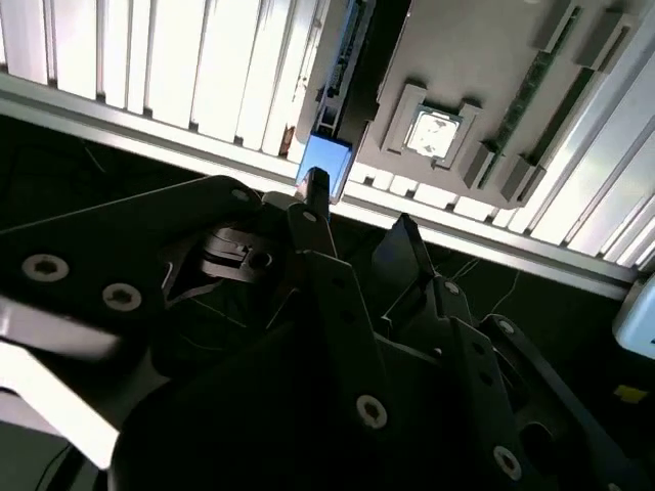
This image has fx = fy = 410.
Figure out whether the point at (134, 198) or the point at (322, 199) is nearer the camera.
point at (134, 198)
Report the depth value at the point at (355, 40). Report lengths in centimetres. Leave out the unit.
16.6
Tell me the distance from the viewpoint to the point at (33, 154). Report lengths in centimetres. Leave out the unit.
125.3
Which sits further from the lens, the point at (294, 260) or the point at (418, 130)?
point at (418, 130)
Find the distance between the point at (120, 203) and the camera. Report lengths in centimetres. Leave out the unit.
8.6
